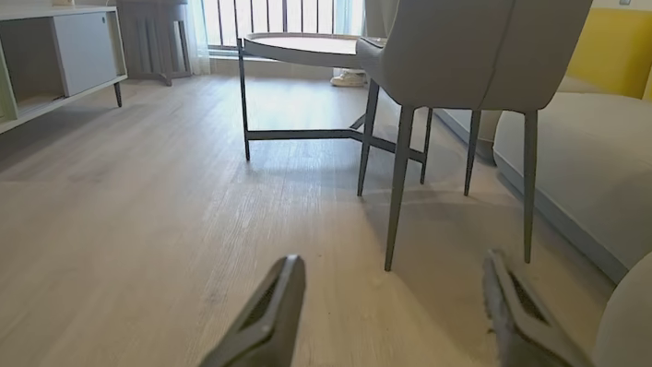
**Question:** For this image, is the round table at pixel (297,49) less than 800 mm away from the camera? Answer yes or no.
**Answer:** No

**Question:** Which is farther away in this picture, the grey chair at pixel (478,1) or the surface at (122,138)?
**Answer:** The surface at (122,138)

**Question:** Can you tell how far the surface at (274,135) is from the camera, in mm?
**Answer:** 1919 mm

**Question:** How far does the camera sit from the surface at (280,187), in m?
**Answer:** 1.700 m

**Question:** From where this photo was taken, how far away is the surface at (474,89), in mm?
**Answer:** 989 mm

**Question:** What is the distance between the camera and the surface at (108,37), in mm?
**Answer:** 2636 mm

